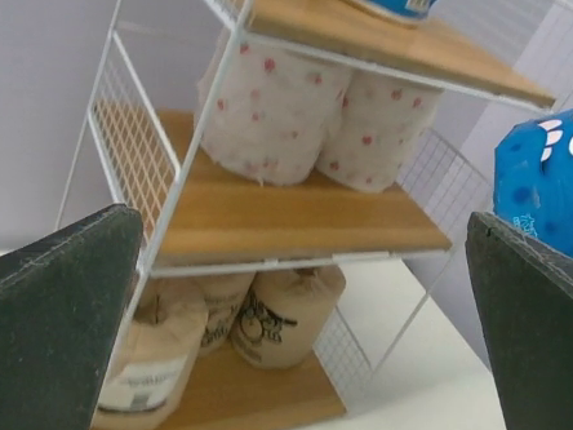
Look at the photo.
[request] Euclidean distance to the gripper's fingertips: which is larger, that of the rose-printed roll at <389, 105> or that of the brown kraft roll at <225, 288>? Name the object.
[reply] The brown kraft roll.
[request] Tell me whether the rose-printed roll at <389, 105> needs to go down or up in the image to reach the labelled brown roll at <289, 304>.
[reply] Down.
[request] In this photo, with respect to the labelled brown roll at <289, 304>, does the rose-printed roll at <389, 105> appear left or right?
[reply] Right.
